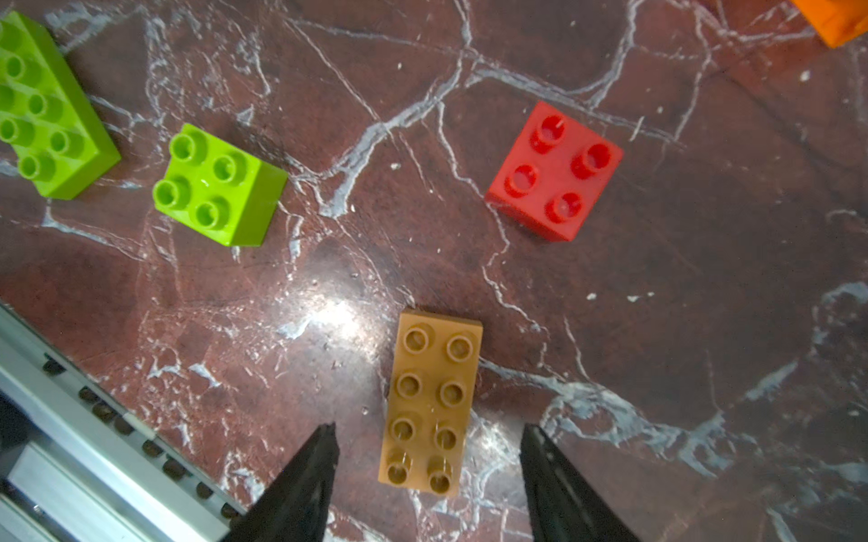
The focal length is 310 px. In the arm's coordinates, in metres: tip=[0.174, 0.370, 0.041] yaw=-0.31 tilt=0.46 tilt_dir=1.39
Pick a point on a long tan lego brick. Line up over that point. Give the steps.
Long tan lego brick: at (435, 398)
Going straight down, the gripper lands at: (432, 410)
Gap right in the picture ≈ 0.002 m
Gap up in the picture ≈ 0.005 m
Picture right, in the arm's axes = (cos(yaw), sin(yaw)) = (cos(-0.31), sin(-0.31)) = (0.952, -0.305)
Picture up, in the arm's axes = (-sin(yaw), cos(yaw)) = (0.305, 0.952)
Move = gap right · picture right + gap up · picture up = 0.002 · (0.952, -0.305) + 0.005 · (0.305, 0.952) = (0.003, 0.004) m
New position = tip + move = (0.174, 0.370) + (0.003, 0.004) = (0.177, 0.374) m
Distance to move = √(0.003² + 0.004²) = 0.005 m
Lined up before the move (within 0.02 m)? 0.005 < 0.02, so yes
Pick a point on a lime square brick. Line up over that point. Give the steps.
Lime square brick: at (215, 186)
Going straight down, the gripper lands at: (432, 410)
Gap right in the picture ≈ -0.077 m
Gap up in the picture ≈ 0.077 m
Picture right, in the arm's axes = (cos(yaw), sin(yaw)) = (cos(-0.31), sin(-0.31)) = (0.952, -0.305)
Picture up, in the arm's axes = (-sin(yaw), cos(yaw)) = (0.305, 0.952)
Move = gap right · picture right + gap up · picture up = -0.077 · (0.952, -0.305) + 0.077 · (0.305, 0.952) = (-0.050, 0.097) m
New position = tip + move = (0.174, 0.370) + (-0.050, 0.097) = (0.124, 0.467) m
Distance to move = √((-0.050)² + 0.097²) = 0.109 m
Lined up before the move (within 0.02 m)? 0.109 ≥ 0.02, so no
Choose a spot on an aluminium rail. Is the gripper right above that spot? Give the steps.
Aluminium rail: at (93, 423)
Going straight down, the gripper lands at: (432, 410)
Gap right in the picture ≈ -0.160 m
Gap up in the picture ≈ -0.019 m
Picture right, in the arm's axes = (cos(yaw), sin(yaw)) = (cos(-0.31), sin(-0.31)) = (0.952, -0.305)
Picture up, in the arm's axes = (-sin(yaw), cos(yaw)) = (0.305, 0.952)
Move = gap right · picture right + gap up · picture up = -0.160 · (0.952, -0.305) + (-0.019) · (0.305, 0.952) = (-0.158, 0.031) m
New position = tip + move = (0.174, 0.370) + (-0.158, 0.031) = (0.016, 0.401) m
Distance to move = √((-0.158)² + 0.031²) = 0.161 m
Lined up (within 0.02 m)? 0.161 ≥ 0.02, so no
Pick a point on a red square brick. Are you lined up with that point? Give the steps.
Red square brick: at (554, 170)
Going straight down, the gripper lands at: (432, 410)
Gap right in the picture ≈ 0.040 m
Gap up in the picture ≈ 0.080 m
Picture right, in the arm's axes = (cos(yaw), sin(yaw)) = (cos(-0.31), sin(-0.31)) = (0.952, -0.305)
Picture up, in the arm's axes = (-sin(yaw), cos(yaw)) = (0.305, 0.952)
Move = gap right · picture right + gap up · picture up = 0.040 · (0.952, -0.305) + 0.080 · (0.305, 0.952) = (0.062, 0.064) m
New position = tip + move = (0.174, 0.370) + (0.062, 0.064) = (0.236, 0.434) m
Distance to move = √(0.062² + 0.064²) = 0.089 m
Lined up (within 0.02 m)? 0.089 ≥ 0.02, so no
